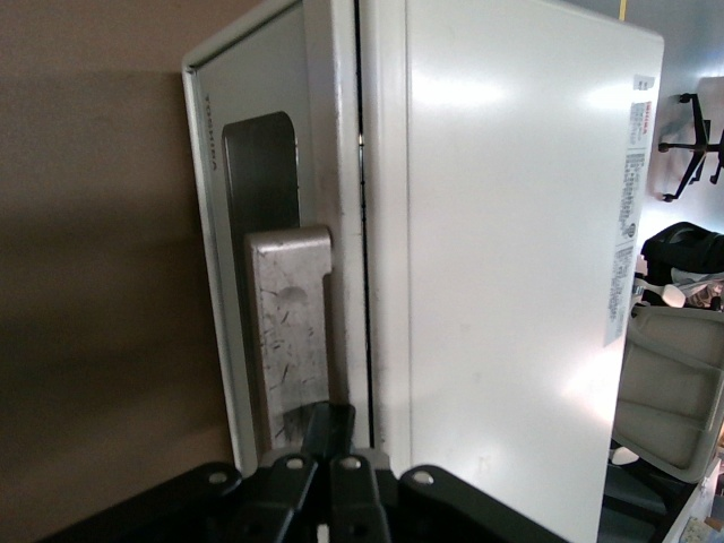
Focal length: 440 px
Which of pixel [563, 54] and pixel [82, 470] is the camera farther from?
pixel [82, 470]
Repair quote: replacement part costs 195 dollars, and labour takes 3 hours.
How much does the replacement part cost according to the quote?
The replacement part costs 195 dollars.
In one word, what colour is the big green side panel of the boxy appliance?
White
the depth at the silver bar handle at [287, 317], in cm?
13.8 cm
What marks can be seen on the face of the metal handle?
dark scratches and scuffs
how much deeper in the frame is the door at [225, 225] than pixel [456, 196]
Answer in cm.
9.6 cm
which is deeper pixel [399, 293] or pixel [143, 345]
pixel [143, 345]
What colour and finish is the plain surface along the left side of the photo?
smooth, plain brown
